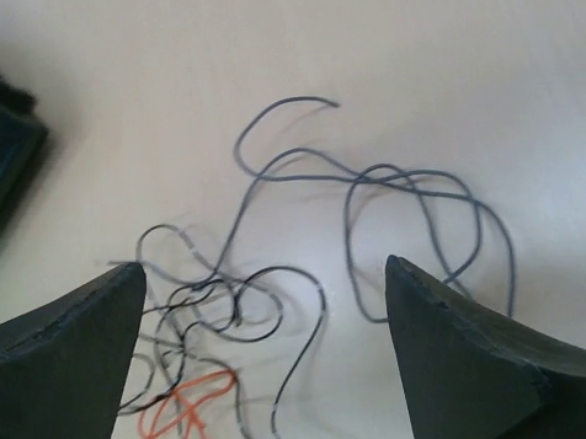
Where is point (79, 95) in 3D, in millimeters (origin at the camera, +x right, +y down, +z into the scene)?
(-145, -84, 322)

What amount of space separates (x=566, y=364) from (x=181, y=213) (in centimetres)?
23.3

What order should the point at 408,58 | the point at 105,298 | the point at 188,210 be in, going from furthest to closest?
1. the point at 188,210
2. the point at 408,58
3. the point at 105,298

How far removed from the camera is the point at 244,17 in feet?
0.878

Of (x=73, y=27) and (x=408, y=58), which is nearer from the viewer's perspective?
(x=408, y=58)

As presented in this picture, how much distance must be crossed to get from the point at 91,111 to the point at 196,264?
5.26 inches

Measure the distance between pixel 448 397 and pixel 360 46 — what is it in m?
0.185

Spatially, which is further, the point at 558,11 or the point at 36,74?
the point at 36,74

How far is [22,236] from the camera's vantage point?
33.7 centimetres

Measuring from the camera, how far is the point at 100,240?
0.304m

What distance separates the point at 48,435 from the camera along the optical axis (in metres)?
0.087

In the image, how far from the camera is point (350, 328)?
228mm

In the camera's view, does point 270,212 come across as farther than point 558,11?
Yes

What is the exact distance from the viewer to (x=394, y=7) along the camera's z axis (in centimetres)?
23.0

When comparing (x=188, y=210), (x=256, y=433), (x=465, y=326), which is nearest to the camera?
(x=465, y=326)

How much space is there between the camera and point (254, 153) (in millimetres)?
258

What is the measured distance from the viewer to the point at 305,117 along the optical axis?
0.246 m

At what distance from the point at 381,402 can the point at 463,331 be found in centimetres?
14.5

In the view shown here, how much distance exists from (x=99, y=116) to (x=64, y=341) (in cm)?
25.2

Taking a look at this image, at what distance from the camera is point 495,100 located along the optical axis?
20.7 centimetres

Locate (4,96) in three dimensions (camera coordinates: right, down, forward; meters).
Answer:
(-0.190, -0.081, 0.310)

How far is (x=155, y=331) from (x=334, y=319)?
110mm

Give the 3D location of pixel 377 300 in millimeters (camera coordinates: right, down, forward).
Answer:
(38, 37, 224)
